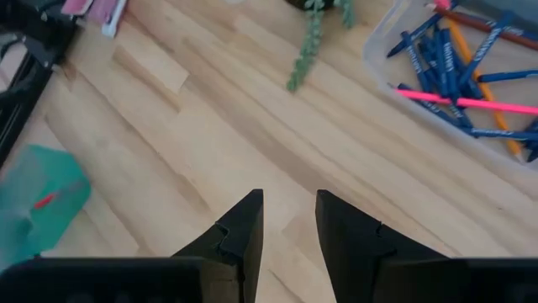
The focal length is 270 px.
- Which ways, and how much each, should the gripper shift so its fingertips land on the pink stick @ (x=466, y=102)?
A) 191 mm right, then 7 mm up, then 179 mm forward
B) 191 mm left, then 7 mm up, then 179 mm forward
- A
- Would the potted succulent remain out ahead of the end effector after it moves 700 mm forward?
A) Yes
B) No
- B
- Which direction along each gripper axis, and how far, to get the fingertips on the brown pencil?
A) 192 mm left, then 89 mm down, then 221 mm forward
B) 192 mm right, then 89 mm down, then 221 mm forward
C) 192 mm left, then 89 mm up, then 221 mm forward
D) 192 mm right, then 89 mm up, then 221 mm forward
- D
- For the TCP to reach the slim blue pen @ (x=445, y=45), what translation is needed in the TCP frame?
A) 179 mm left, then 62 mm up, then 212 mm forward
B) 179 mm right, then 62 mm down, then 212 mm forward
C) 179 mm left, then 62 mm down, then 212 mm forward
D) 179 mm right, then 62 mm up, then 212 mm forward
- D
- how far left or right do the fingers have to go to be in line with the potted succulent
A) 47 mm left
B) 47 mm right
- B
